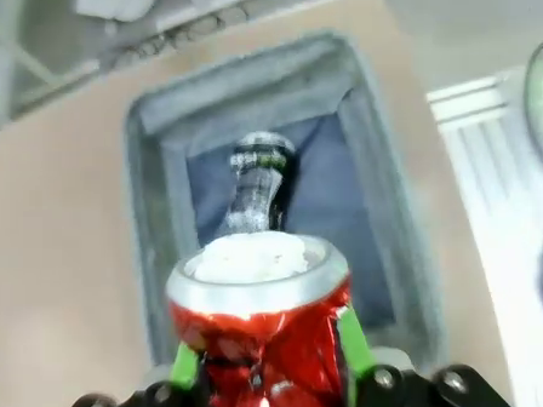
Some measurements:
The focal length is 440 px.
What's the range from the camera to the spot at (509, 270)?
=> 47.9 cm.
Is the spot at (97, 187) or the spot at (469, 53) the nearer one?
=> The spot at (97, 187) is in front.
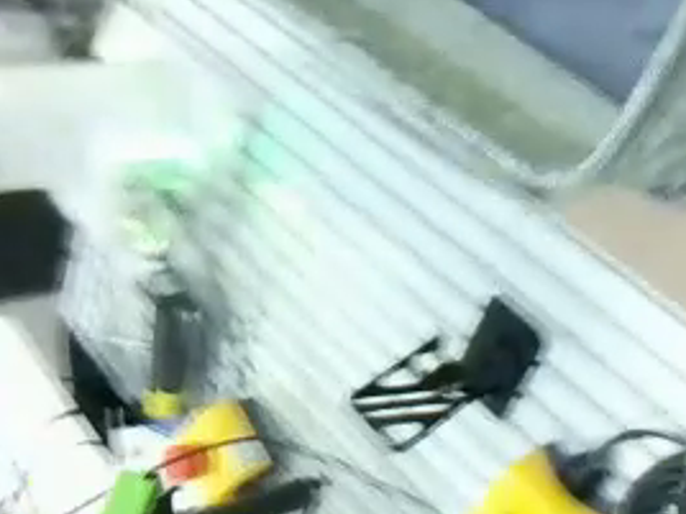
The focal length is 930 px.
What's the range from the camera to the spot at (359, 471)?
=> 80.4 cm.
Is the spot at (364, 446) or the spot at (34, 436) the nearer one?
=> The spot at (364, 446) is in front.
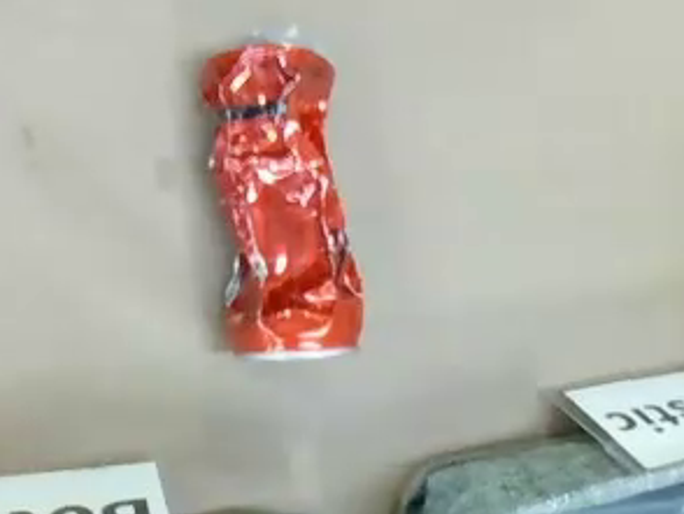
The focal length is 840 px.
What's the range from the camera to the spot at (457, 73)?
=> 39.4 cm.
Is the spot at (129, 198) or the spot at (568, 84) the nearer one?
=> The spot at (129, 198) is in front.
